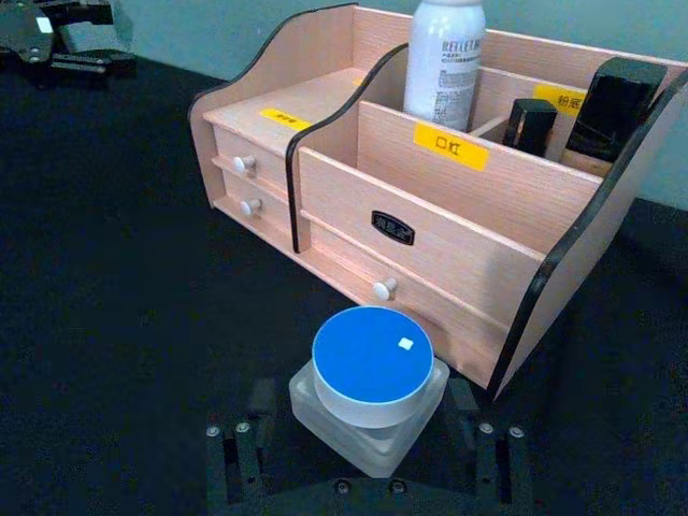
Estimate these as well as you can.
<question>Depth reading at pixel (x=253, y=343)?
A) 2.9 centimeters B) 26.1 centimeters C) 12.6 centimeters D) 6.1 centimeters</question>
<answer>B</answer>
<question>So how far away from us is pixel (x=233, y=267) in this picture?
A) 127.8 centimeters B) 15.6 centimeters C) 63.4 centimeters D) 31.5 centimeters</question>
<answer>D</answer>
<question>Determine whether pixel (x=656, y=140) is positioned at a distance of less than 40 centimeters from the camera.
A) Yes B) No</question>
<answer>A</answer>
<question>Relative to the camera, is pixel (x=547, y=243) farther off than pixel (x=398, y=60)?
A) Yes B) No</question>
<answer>B</answer>
